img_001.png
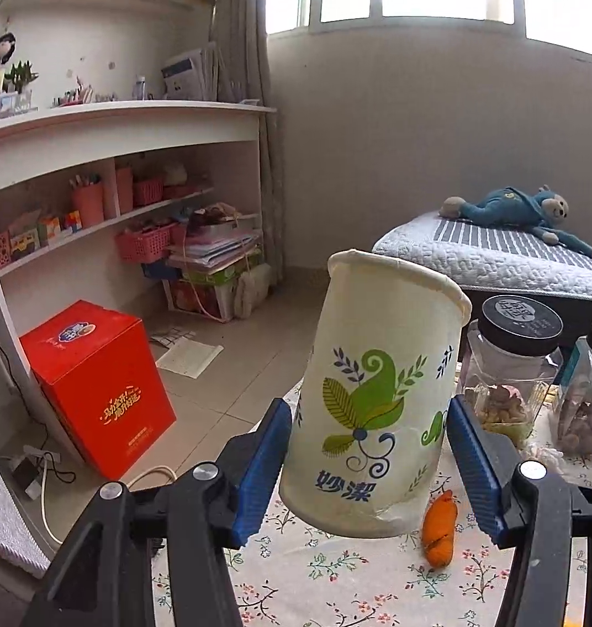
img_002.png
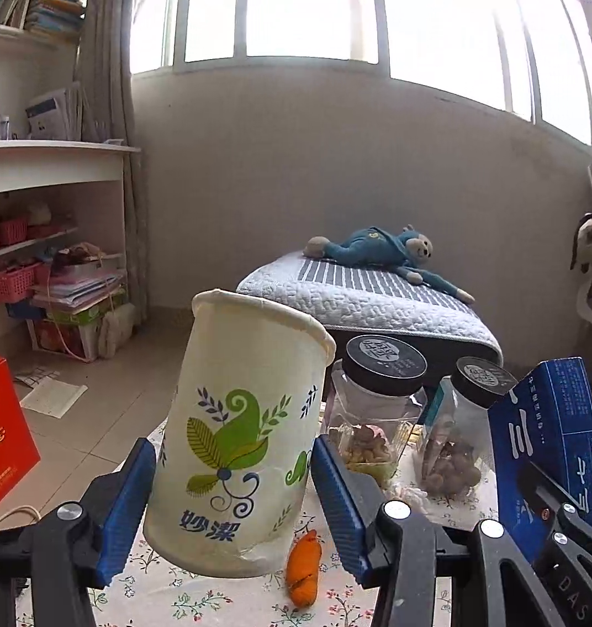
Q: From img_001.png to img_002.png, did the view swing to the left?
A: No.
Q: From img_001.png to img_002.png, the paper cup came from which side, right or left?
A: Right.
